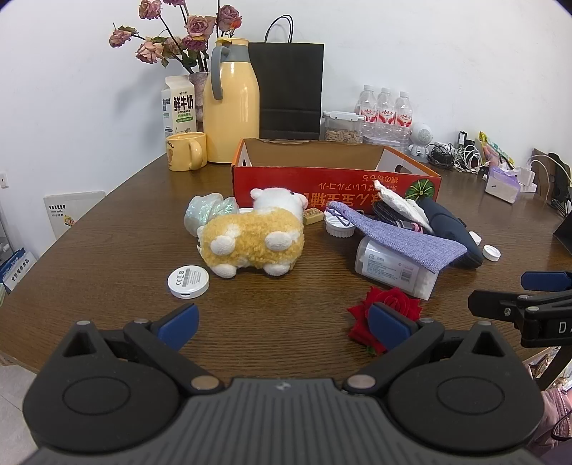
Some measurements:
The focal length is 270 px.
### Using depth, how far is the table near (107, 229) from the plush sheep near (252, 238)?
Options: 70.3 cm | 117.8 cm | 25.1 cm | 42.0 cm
25.1 cm

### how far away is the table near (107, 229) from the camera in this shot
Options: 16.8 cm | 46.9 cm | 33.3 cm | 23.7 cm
33.3 cm

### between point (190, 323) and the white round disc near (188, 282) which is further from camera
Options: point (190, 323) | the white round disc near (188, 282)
the white round disc near (188, 282)

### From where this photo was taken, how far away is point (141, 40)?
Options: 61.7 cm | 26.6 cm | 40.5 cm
61.7 cm

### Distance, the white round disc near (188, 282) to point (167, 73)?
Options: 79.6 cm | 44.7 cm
79.6 cm

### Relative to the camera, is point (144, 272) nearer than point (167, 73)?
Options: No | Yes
Yes

